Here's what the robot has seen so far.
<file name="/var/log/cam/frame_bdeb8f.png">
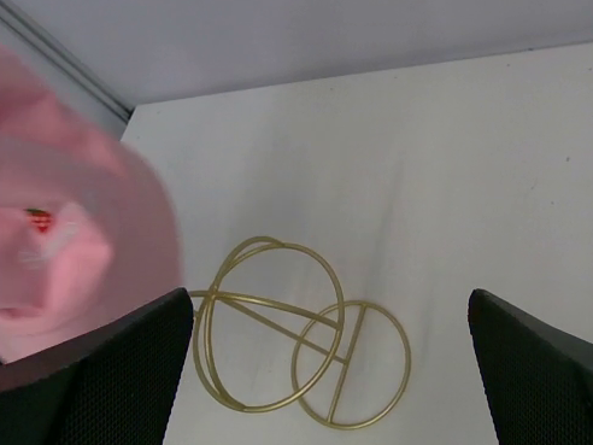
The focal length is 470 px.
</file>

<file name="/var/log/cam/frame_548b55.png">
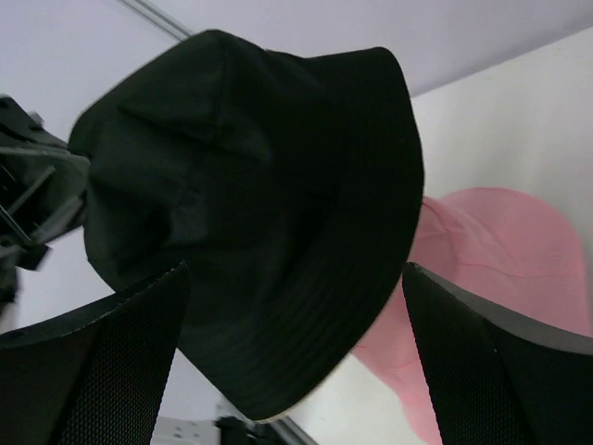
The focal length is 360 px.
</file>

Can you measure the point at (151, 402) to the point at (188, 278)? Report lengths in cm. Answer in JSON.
{"estimate_cm": 4.8}

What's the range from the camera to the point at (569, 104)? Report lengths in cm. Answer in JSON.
{"estimate_cm": 47.6}

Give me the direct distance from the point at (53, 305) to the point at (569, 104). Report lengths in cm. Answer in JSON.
{"estimate_cm": 93.1}

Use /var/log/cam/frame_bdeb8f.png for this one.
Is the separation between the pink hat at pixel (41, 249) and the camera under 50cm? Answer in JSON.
{"estimate": true}

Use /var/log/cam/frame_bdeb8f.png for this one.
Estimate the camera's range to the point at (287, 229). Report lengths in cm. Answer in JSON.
{"estimate_cm": 66.1}

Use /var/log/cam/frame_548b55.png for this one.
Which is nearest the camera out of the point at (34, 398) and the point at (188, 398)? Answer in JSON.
{"estimate": "point at (34, 398)"}

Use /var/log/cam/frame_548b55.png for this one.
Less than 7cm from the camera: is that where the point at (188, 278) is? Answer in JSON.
{"estimate": false}

